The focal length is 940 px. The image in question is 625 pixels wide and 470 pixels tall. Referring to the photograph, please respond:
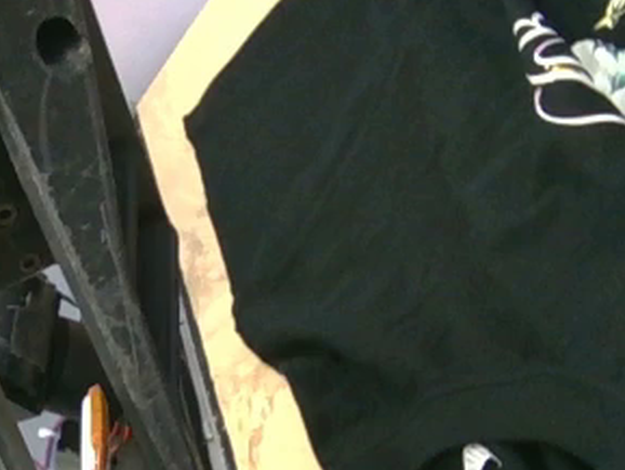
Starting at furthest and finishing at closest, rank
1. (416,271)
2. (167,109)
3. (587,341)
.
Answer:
(167,109) → (416,271) → (587,341)

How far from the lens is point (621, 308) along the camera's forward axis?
333mm

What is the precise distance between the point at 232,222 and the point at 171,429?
0.453 meters

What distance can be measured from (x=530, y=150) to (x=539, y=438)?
0.375 feet

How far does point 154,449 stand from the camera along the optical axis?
0.489ft

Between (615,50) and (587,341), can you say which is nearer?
(587,341)

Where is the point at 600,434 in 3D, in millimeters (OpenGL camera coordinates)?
(89, -64, -316)

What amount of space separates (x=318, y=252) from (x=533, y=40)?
0.528 feet

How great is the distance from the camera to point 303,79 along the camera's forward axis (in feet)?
1.956

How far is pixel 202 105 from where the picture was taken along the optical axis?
0.684 metres

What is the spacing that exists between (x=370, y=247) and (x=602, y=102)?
0.144m

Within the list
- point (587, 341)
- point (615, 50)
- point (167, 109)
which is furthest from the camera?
point (167, 109)

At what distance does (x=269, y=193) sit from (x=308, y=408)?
15.9 centimetres

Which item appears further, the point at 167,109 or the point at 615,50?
the point at 167,109

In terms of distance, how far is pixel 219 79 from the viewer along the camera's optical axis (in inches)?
26.70

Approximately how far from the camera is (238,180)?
0.611m

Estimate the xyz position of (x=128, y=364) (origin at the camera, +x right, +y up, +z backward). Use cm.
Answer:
(-3.0, -2.1, -15.0)

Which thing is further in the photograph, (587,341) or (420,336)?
(420,336)

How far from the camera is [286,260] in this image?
0.537 m

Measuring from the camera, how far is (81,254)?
15.2 centimetres

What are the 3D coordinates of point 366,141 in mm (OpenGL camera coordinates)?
(25, 48, -525)

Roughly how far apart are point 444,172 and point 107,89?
0.292 m

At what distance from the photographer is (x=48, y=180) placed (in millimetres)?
152
